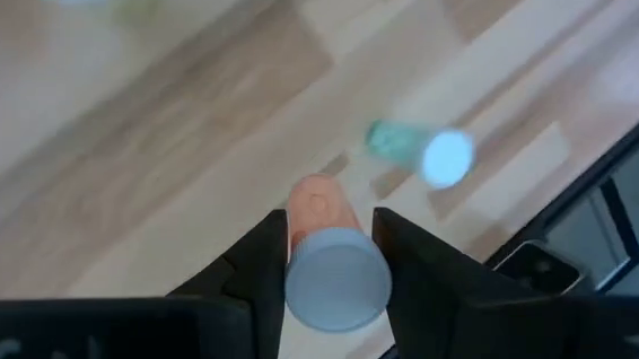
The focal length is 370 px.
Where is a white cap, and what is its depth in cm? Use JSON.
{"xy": [338, 272], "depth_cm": 8.4}
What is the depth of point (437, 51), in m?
0.221
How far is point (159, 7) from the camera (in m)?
0.138
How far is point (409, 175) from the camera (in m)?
0.236
